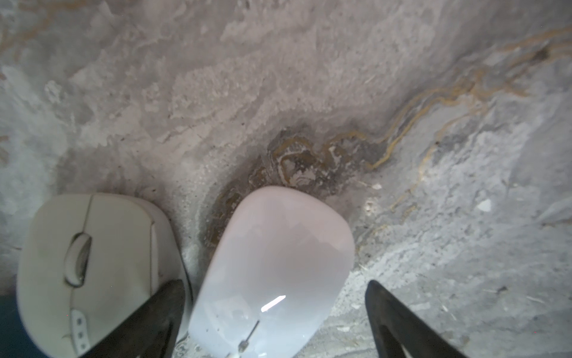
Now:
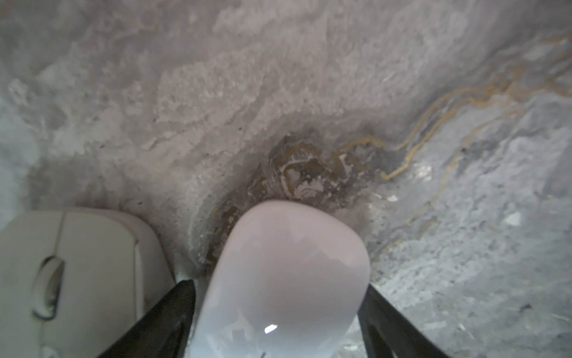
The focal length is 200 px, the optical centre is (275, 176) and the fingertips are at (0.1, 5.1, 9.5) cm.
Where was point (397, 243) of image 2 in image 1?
[382, 228]
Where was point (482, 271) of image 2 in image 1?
[460, 255]
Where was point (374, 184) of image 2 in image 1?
[360, 173]
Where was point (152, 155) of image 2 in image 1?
[166, 147]
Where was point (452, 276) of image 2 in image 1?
[433, 259]
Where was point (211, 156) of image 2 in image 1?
[217, 148]
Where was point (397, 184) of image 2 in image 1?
[380, 173]
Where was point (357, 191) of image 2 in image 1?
[346, 179]
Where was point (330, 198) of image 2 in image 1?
[321, 186]
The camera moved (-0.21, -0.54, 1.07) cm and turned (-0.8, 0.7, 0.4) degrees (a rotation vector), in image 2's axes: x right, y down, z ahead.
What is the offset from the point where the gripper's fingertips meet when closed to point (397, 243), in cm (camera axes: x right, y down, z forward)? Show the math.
In image 1: (382, 228)
Lens distortion: small
Without the rotation = (382, 228) rotated by (0.8, -0.7, -0.4) degrees = (379, 224)
Disparity in y = 224 − 243 = -19 px
Pixels from centre = 224 − 176 = 48 px
Depth = (focal length × move down − pixels from centre × move ahead) ÷ disparity = (200 × (-0.54) − 48 × 1.07) ÷ (-19) = (-108 − 51.36) ÷ (-19) = -159.36 ÷ (-19) = 8.4 cm
Right of the camera ≈ 5.1 cm
Down from the camera ≈ 2.6 cm
Offset = (right, down, depth) − fingertips = (5.1, 2.6, 8.4) − (0.1, 5.1, 9.5) = (5.0, -2.5, -1.1) cm
If I closed now, would that point be between the fingertips? no
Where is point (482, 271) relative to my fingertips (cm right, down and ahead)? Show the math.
In image 1: (460, 255)
Lens distortion: small
Without the rotation = (460, 255) rotated by (0.8, -0.7, -0.4) degrees = (455, 250)
Disparity in x = 455 − 482 = -27 px
Pixels from centre = 455 − 275 = 180 px
Depth = (focal length × move right − pixels from centre × move ahead) ÷ disparity = (200 × (-0.21) − 180 × 1.07) ÷ (-27) = (-42 − 192.6) ÷ (-27) = -234.6 ÷ (-27) = 8.7 cm
Right of the camera ≈ 9.0 cm
Down from the camera ≈ 3.9 cm
Offset = (right, down, depth) − fingertips = (9.0, 3.9, 8.7) − (0.1, 5.1, 9.5) = (8.9, -1.2, -0.8) cm
If I closed now, would that point be between the fingertips? no
